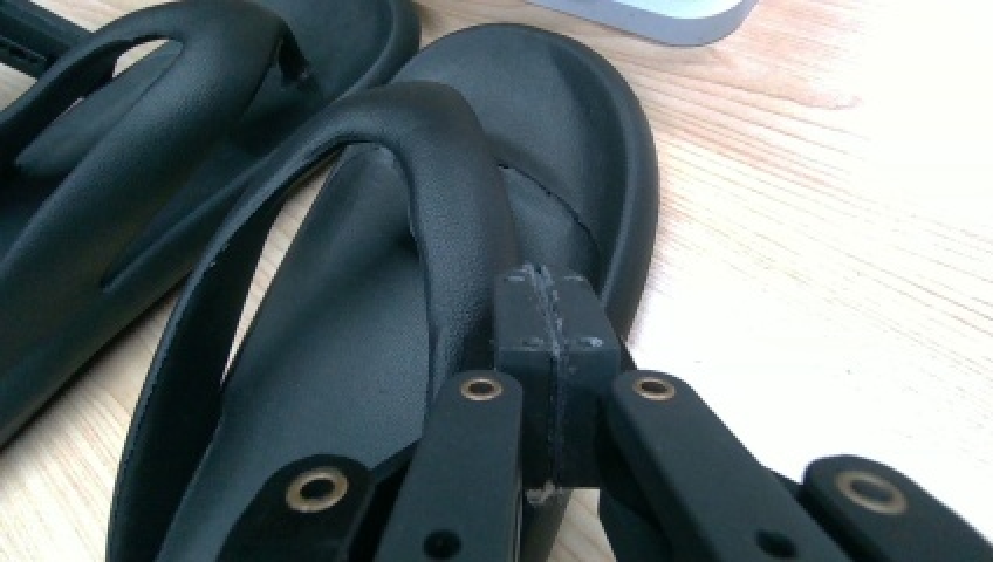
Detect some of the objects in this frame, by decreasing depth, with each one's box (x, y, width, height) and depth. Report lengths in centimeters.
1. black flip-flop: [0, 0, 419, 445]; 15.1 cm
2. black flip-flop: [110, 26, 548, 534]; 14.1 cm

